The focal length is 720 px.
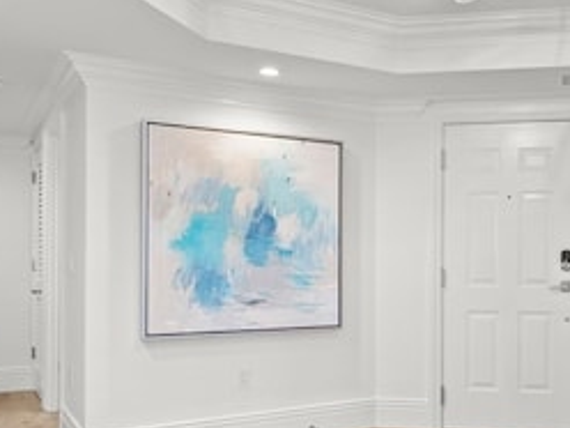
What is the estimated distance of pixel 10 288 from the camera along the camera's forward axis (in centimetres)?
699

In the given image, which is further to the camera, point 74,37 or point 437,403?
point 437,403

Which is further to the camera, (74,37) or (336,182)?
(336,182)

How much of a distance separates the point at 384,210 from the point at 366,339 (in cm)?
91

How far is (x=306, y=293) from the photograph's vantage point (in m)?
4.71

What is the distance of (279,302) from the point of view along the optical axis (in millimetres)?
4629

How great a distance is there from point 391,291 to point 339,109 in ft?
4.23

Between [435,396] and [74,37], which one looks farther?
[435,396]

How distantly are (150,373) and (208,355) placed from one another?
34 cm

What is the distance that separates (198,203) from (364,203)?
1166 millimetres

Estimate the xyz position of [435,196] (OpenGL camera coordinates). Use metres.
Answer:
(1.04, 0.12, -4.86)

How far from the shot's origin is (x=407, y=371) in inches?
192

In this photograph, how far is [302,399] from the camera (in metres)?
4.72

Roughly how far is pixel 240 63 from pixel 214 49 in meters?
0.28

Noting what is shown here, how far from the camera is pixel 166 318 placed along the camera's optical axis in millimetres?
4356

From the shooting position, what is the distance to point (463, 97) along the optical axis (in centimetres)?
477

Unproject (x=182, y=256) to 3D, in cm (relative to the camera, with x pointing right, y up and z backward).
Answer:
(-55, -26, -440)

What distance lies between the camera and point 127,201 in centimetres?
438

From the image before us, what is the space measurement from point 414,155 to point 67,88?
2.18 metres

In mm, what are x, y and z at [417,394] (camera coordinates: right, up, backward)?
(916, -1250, -4829)

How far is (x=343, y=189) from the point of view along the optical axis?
16.1 feet
